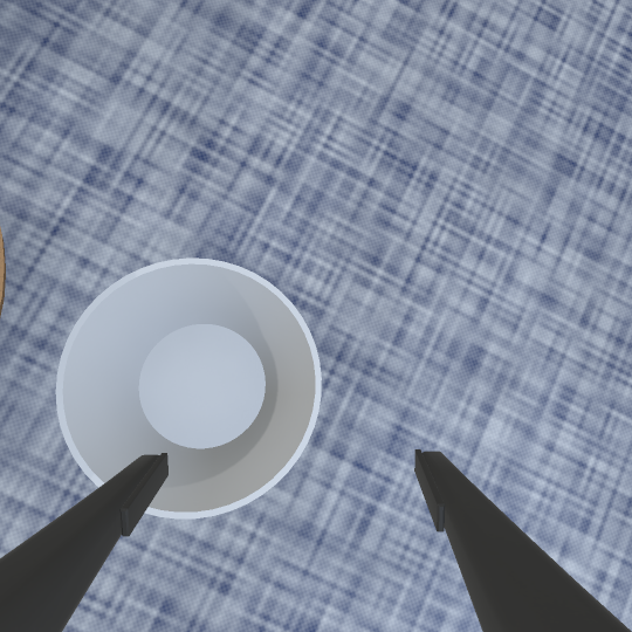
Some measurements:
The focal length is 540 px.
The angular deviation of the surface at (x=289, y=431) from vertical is 25°.
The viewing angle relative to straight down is 10°.
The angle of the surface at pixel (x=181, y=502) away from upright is 25°.
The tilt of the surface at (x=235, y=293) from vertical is 25°.
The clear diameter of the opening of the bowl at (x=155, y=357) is 8 cm.
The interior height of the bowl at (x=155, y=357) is 4 cm.
